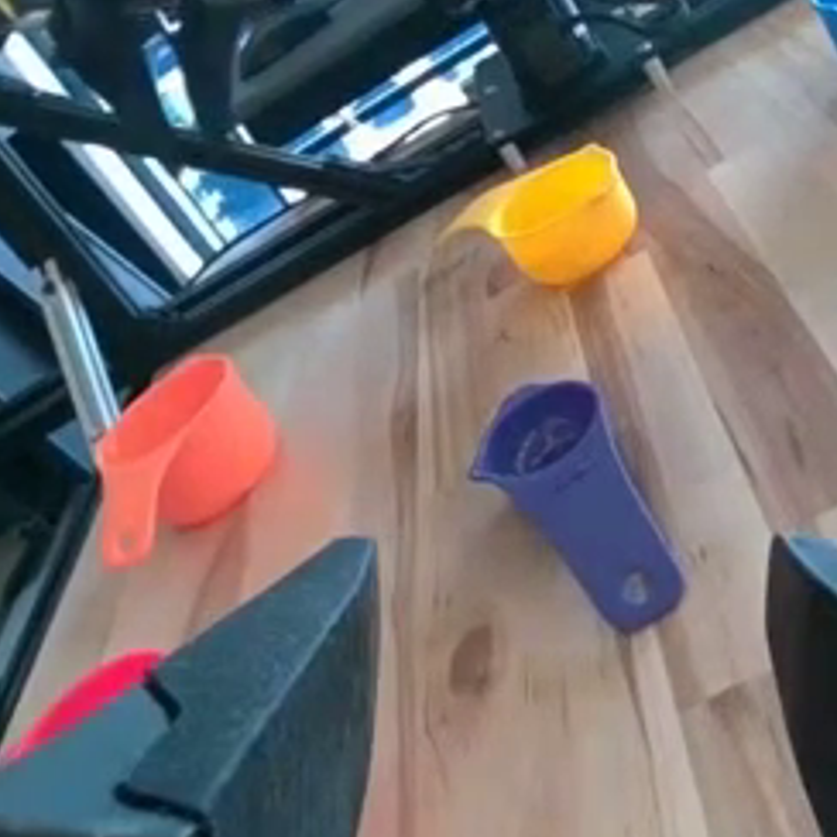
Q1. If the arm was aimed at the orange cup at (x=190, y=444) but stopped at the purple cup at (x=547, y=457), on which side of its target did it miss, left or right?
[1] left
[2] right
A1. [2]

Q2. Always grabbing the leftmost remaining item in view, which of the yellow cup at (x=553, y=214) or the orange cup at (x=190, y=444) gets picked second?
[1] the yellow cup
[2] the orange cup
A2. [1]

